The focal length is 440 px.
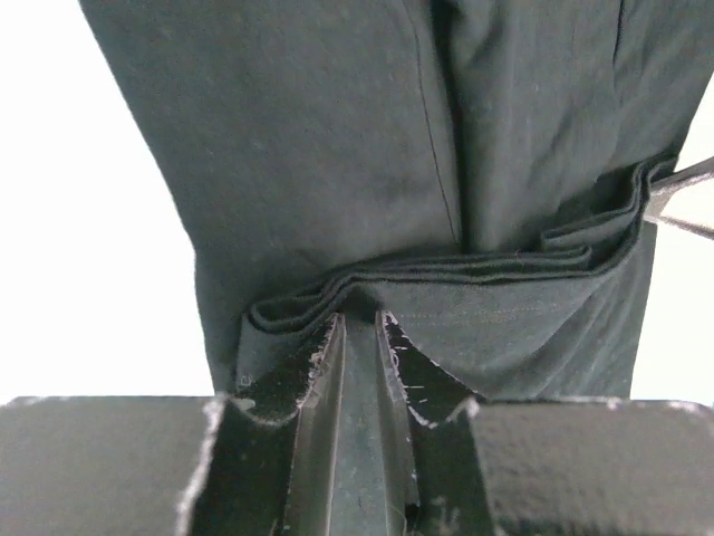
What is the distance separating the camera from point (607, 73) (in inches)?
6.96

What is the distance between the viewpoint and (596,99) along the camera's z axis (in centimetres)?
17.6

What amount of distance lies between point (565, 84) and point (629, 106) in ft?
0.173

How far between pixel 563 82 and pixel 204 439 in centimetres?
17.6

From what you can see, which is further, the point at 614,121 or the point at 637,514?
the point at 614,121

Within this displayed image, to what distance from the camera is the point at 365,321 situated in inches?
5.68

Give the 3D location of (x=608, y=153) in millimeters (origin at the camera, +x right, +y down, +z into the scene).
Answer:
(109, -52, 190)

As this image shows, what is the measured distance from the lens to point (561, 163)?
173 mm

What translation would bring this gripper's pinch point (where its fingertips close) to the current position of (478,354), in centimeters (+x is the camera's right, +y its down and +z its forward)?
(5.1, 1.7, 3.5)

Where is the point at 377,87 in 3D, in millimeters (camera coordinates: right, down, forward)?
(5, -52, 124)

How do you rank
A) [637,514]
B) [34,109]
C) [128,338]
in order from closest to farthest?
1. [637,514]
2. [34,109]
3. [128,338]

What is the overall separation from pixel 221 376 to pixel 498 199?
0.362 ft

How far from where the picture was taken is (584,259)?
7.60 inches

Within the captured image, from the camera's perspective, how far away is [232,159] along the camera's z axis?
0.114 m

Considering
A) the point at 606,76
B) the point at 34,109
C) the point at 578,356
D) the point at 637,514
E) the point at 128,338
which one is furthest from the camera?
the point at 578,356

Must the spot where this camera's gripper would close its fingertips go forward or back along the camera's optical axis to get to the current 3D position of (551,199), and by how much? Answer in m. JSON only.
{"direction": "forward", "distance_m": 0.028}

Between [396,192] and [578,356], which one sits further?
[578,356]

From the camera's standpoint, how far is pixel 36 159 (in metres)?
0.096

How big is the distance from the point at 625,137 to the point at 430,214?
116 millimetres

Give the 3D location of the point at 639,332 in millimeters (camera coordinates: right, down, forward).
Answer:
(180, 39, 278)

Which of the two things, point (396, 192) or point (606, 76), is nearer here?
point (396, 192)

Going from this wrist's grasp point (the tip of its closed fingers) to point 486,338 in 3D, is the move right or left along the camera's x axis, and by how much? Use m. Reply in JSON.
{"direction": "right", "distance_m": 0.054}

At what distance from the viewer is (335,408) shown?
0.455 feet

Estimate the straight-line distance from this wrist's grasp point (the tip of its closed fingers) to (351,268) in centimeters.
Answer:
2.1

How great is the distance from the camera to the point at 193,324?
12.8 cm

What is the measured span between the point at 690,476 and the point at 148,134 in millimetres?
115

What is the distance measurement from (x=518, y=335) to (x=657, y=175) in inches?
4.65
